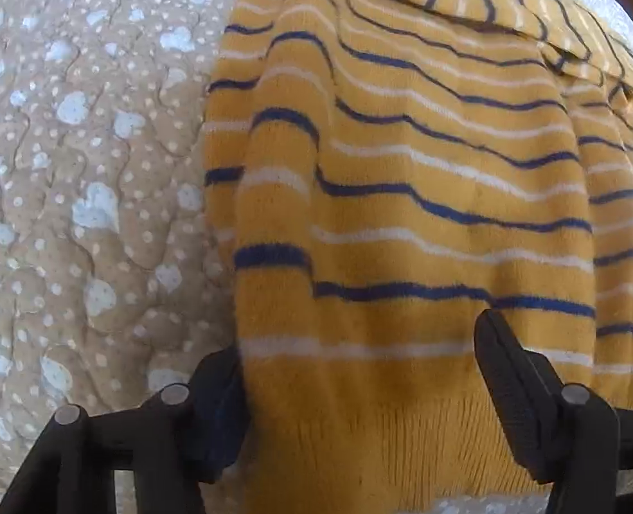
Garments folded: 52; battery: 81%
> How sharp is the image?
The image is slightly soft, with fine details a little blurred.
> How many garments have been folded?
52 garments
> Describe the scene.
A mustard-yellow knit garment with navy and white stripes lies on a beige quilted cover patterned with pale hearts and dots. Two black gripper fingers reach in from the bottom, one on each side of the garment's ribbed edge.
> closest to cam between the small yellow sweater located at (x=418, y=180) and the spot at pixel (x=535, y=362)?
spot at pixel (x=535, y=362)
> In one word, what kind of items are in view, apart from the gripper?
Textiles
> Let me check the distance from the small yellow sweater located at (x=418, y=180) to the spot at pixel (x=154, y=239). Report lengths in millimetres.
99
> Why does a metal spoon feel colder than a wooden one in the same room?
Metal conducts heat away from your hand faster than wood does.
